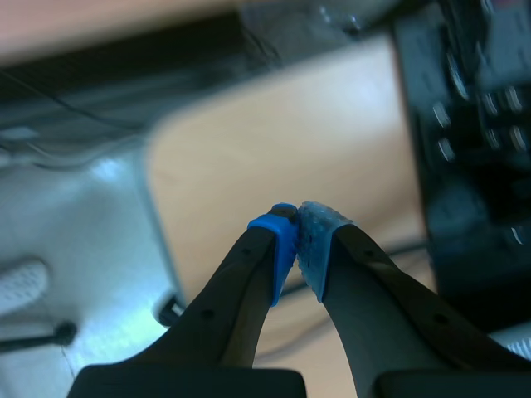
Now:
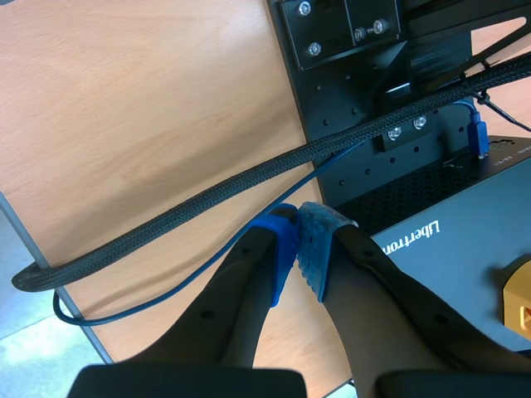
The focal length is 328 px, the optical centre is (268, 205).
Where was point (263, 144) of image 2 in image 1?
[382, 229]
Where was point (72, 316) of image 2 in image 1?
hidden
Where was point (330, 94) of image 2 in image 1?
[453, 190]
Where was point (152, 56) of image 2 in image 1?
[301, 148]
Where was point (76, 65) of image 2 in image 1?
[242, 151]
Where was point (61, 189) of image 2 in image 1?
[209, 247]
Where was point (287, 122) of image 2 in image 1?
[408, 211]
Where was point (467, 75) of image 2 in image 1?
out of view
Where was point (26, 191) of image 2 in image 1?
[183, 245]
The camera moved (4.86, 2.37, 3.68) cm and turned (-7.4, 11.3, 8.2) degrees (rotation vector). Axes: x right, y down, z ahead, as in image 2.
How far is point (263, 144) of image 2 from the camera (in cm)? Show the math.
Match in image 1: (382, 229)
Lens distortion: small
Without the rotation = (382, 229) rotated by (7.4, -11.3, -8.2) degrees = (313, 175)
Disparity in x = 313 - 263 = 50 px
Pixels from centre = 313 - 268 = 45 px
Depth = (focal length · move right - pixels from centre · move ahead) / disparity = (328 · 4.86 - 45 · 3.68) / 50 = (1594.08 - 165.6) / 50 = 1428.48 / 50 = 28.6 cm
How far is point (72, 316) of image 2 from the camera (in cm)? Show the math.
Match in image 1: hidden, so can't triangulate
Depth by eye ≈ 26.8 cm
